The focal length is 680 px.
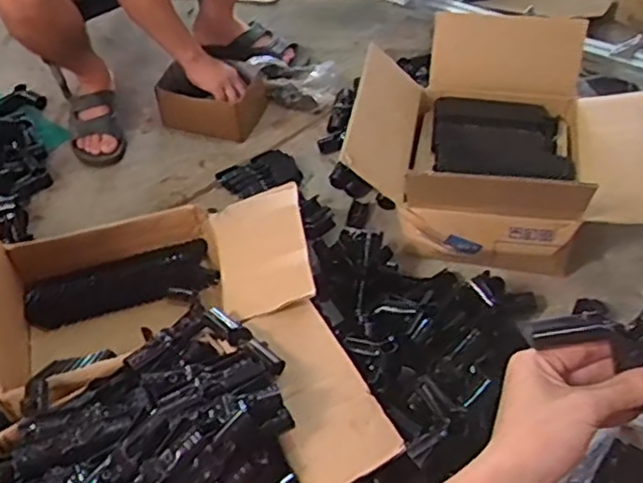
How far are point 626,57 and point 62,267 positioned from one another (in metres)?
1.107

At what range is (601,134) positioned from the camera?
1207mm

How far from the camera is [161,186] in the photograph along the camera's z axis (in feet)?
4.355

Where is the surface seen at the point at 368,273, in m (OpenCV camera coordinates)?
(0.073, 0.050, 1.070)

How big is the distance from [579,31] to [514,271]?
1.564 ft

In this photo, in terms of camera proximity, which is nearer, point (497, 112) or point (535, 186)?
point (535, 186)

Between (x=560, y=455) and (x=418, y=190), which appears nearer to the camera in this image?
(x=560, y=455)

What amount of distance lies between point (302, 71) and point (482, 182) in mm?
634

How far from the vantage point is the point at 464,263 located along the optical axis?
1.149 m

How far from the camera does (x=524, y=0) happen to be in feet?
6.049

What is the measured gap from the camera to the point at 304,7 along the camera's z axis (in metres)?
1.689

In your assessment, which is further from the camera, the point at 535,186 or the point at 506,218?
the point at 506,218

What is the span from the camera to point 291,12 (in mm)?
1678

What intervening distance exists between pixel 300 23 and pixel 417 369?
1091mm

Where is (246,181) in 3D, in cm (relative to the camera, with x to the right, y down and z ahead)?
(-14.3, -11.4, 128.8)

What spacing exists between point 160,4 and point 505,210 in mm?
729

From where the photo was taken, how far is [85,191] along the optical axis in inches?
52.24

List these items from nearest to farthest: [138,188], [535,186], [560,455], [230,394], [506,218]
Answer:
[560,455] < [230,394] < [535,186] < [506,218] < [138,188]

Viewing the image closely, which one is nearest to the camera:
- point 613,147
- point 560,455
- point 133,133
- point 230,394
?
point 560,455

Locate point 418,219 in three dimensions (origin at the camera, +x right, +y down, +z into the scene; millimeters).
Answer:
(158, -37, 1103)

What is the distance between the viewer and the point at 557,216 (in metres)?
1.033

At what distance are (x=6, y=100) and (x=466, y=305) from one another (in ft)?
3.497

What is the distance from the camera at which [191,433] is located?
75.2 cm
